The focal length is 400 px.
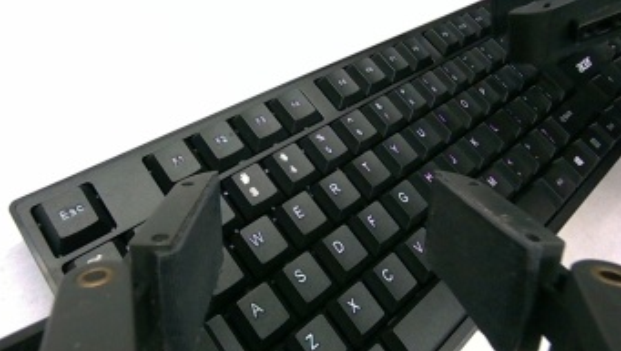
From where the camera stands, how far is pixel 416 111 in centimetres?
19.2

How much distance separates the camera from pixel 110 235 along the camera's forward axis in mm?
124

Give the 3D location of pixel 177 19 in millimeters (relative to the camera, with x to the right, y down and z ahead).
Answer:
(-70, -83, 205)

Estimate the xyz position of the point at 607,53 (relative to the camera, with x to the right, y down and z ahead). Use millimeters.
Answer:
(209, -86, 285)

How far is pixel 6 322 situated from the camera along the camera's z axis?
118 millimetres

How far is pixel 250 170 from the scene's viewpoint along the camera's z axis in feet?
0.484

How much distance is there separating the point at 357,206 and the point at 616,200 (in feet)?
0.581

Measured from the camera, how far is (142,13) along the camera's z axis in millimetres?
199

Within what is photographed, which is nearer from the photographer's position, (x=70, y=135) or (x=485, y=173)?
(x=70, y=135)

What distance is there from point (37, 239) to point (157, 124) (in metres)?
0.069

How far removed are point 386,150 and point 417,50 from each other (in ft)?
0.241

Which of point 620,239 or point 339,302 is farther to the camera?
point 620,239

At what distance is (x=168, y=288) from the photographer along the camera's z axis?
65 millimetres

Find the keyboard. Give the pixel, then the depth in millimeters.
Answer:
[381,162], 169 millimeters

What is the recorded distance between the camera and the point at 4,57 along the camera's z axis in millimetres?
163

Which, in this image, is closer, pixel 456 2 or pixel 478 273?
pixel 478 273

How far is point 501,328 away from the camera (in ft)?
0.259

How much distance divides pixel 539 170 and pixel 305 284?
143 mm
